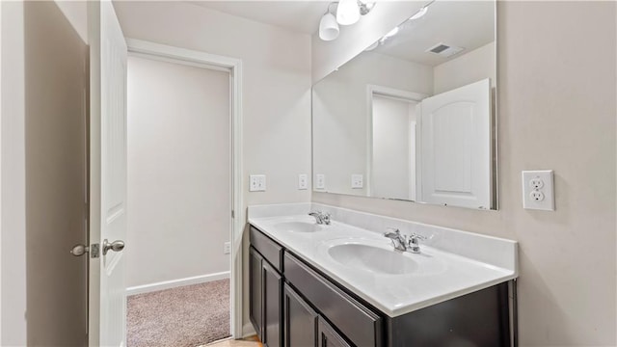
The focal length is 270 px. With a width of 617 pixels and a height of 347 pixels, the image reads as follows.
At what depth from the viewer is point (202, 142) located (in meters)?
2.90

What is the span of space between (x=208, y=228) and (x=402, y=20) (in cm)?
257

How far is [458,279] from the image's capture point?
866mm

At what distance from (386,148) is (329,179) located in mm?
570

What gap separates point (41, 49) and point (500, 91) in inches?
63.5

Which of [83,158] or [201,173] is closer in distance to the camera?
[83,158]

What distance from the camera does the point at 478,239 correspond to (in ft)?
3.34

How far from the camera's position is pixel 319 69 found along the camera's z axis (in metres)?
2.11

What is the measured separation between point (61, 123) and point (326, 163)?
149cm

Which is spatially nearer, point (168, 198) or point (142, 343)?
point (142, 343)

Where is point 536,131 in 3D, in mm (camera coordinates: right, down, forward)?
(728, -134, 873)

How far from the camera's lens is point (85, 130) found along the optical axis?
127cm

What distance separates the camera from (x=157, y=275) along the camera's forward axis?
8.72 ft

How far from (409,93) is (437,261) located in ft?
2.65

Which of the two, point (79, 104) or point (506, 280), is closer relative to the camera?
point (506, 280)

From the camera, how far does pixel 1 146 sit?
2.40 feet

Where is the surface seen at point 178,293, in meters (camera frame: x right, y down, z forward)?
(-1.23, 1.14, 2.59)

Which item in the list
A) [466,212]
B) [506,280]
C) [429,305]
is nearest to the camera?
[429,305]

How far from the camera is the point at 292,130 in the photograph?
214 centimetres

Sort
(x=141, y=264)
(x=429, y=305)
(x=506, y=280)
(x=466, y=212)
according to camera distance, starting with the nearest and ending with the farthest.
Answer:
(x=429, y=305) < (x=506, y=280) < (x=466, y=212) < (x=141, y=264)

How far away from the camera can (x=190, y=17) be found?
1.83 meters

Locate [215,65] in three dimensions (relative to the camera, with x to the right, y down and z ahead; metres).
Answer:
(-0.65, -0.76, 1.92)

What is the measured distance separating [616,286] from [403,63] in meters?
1.15
